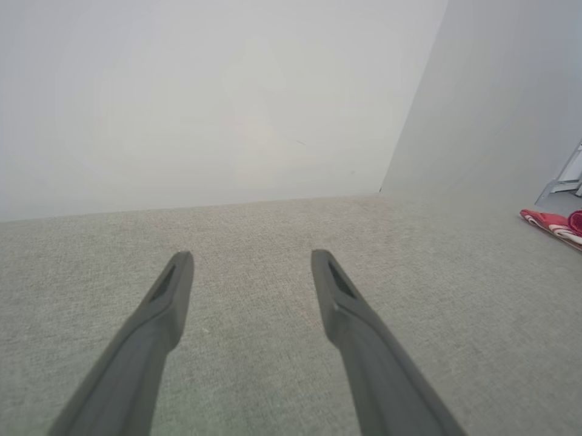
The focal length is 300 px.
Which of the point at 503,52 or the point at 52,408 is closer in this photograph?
the point at 52,408

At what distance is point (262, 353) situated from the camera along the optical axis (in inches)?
6.60

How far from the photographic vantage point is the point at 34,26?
11.72 inches

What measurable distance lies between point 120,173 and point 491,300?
477mm

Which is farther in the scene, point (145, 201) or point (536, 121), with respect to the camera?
point (536, 121)

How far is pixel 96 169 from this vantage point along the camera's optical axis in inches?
16.21

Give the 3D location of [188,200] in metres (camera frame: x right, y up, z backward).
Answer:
(-0.179, 0.031, -0.508)

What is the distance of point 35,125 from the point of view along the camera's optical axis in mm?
347

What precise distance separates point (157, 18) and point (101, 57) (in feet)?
0.29

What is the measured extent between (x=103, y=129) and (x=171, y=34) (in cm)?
16.1

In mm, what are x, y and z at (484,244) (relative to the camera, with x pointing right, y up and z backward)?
(202, -28, -334)

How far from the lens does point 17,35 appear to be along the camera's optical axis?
11.57 inches

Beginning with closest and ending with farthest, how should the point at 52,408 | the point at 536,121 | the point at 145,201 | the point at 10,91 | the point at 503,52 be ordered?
the point at 52,408 < the point at 10,91 < the point at 145,201 < the point at 503,52 < the point at 536,121

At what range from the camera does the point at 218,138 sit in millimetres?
481

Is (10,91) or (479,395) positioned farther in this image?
(10,91)

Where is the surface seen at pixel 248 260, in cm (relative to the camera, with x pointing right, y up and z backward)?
(-3.4, -3.4, -23.8)

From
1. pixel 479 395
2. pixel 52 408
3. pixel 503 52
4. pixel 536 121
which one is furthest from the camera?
pixel 536 121

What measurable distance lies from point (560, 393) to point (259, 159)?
1.524 ft

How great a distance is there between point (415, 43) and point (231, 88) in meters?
0.37

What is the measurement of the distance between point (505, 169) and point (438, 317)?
95.2cm

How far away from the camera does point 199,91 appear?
429 mm

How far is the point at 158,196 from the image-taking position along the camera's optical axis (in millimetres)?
480

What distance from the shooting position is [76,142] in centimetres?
38.1
